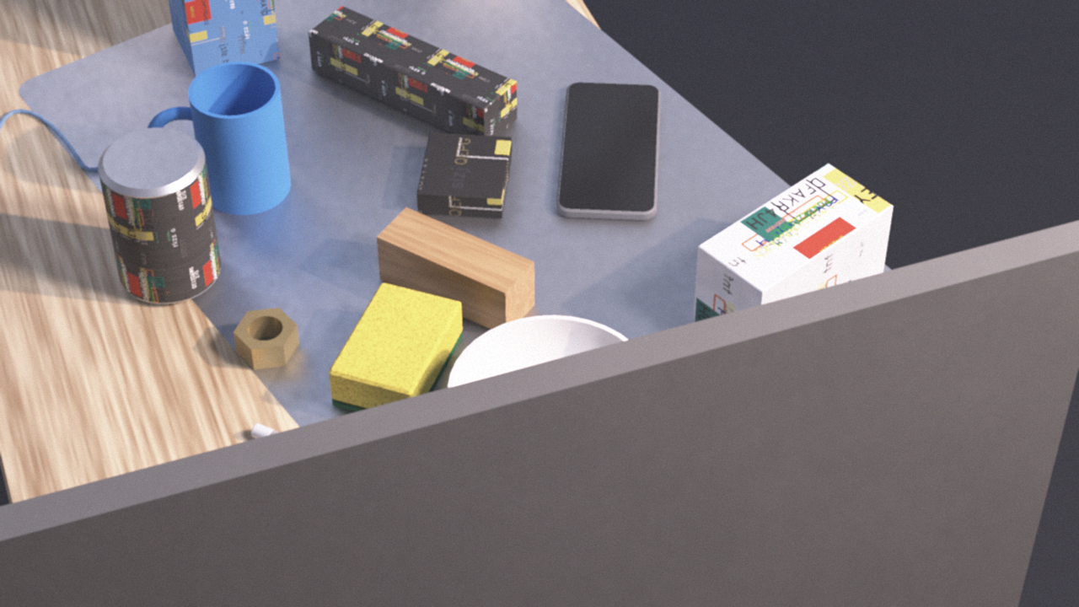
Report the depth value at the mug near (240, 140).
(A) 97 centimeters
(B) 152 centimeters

(B) 152 centimeters

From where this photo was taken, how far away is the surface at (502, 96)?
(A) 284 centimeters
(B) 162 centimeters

(B) 162 centimeters

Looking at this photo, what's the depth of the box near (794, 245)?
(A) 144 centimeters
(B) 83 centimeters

(A) 144 centimeters

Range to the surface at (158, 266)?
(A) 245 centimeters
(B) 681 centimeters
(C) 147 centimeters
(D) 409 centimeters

(C) 147 centimeters

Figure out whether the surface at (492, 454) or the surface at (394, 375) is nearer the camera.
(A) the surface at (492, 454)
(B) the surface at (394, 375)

(A) the surface at (492, 454)

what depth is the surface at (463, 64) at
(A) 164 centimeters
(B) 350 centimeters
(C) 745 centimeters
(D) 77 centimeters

(A) 164 centimeters

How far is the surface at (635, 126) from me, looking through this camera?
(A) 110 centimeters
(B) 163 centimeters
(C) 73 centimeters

(B) 163 centimeters

